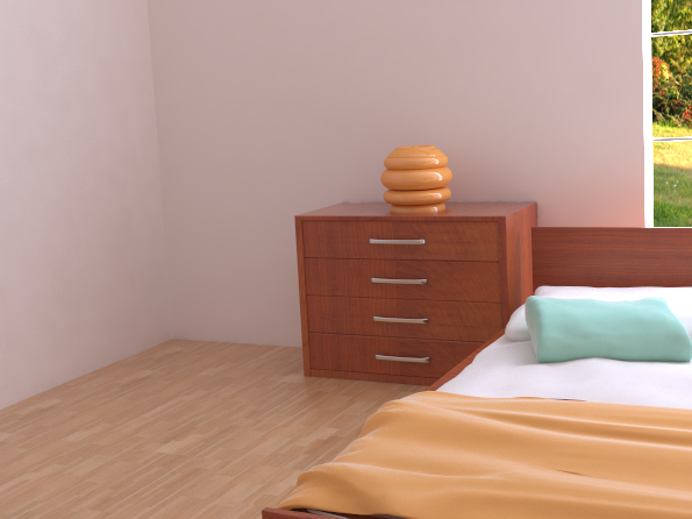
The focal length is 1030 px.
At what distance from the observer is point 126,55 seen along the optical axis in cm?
434

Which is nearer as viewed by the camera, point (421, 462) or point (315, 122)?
point (421, 462)

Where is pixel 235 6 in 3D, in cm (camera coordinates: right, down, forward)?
(-46, -106, 429)

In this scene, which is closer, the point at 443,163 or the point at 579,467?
the point at 579,467

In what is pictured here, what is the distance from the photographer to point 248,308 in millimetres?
4506

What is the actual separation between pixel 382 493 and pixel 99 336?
256 cm

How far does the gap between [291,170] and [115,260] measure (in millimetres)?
829

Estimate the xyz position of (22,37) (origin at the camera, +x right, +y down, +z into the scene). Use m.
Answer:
(-1.20, -0.82, 3.77)

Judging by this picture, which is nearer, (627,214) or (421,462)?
(421,462)

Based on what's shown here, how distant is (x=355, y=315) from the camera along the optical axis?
151 inches

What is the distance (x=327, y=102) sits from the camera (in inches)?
165

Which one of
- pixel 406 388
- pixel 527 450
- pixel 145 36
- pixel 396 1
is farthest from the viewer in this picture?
pixel 145 36

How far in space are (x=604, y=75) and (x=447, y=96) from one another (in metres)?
0.59

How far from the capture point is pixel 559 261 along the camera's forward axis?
3.63 metres

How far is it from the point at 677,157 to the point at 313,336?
268 centimetres

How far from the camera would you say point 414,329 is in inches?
147

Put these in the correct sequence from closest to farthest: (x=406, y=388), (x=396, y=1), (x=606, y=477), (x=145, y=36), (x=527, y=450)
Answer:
(x=606, y=477), (x=527, y=450), (x=406, y=388), (x=396, y=1), (x=145, y=36)

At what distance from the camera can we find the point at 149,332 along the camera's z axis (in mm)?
4539

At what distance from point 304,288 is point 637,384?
1614 millimetres

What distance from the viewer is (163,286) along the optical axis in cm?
463

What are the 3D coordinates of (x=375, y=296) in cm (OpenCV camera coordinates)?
(11, 13, 379)

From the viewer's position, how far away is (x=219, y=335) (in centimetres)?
459

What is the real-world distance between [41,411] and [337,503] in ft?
6.67
